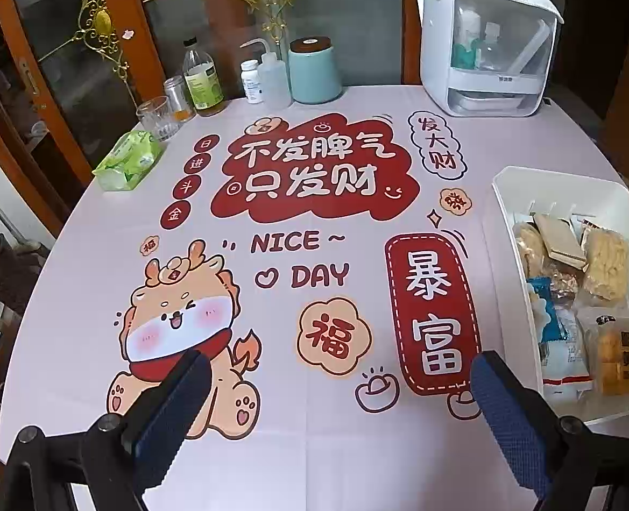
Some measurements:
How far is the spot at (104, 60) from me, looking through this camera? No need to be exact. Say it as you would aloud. sixty-seven centimetres
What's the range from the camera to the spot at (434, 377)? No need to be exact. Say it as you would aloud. thirty-one centimetres
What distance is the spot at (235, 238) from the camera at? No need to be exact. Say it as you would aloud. forty-six centimetres
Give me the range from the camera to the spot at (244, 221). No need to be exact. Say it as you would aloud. forty-seven centimetres
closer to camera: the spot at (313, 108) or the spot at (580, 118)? the spot at (313, 108)
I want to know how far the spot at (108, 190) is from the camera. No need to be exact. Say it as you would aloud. fifty-nine centimetres
